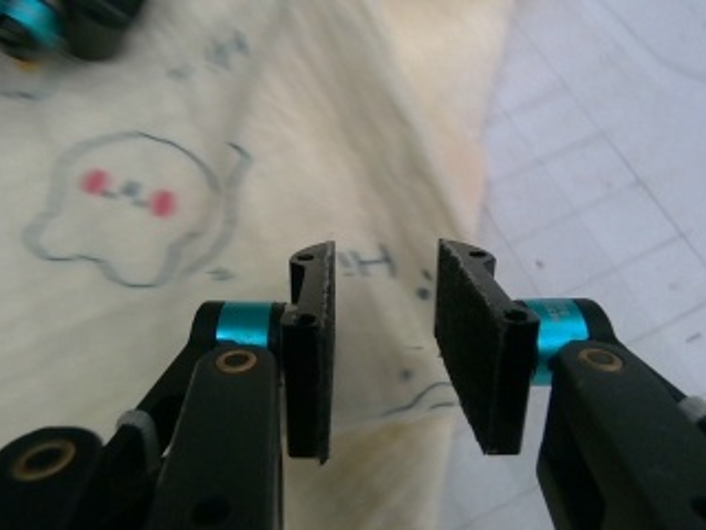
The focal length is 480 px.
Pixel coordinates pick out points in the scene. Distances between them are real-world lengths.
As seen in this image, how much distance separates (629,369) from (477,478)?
70 mm

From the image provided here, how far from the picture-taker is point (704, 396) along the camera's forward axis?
129 millimetres

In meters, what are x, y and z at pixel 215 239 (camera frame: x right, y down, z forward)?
(-0.042, -0.008, 0.144)

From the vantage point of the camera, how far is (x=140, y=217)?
0.146 meters

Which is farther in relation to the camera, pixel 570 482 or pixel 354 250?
pixel 354 250

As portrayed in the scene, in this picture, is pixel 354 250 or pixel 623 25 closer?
pixel 354 250

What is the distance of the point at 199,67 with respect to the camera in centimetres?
16.5

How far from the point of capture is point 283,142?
0.155m

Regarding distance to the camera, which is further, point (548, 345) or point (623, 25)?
point (623, 25)

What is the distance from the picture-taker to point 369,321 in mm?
120

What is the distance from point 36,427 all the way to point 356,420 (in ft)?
0.288

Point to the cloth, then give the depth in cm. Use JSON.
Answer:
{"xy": [91, 274], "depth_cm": 14.0}

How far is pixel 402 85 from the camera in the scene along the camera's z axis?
162mm

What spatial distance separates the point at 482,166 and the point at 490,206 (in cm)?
1.4

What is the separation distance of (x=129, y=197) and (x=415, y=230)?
0.295ft

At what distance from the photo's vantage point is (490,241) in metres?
0.143

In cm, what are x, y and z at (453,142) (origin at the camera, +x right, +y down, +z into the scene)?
(3.2, -3.9, 15.4)

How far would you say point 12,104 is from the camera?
0.526 ft
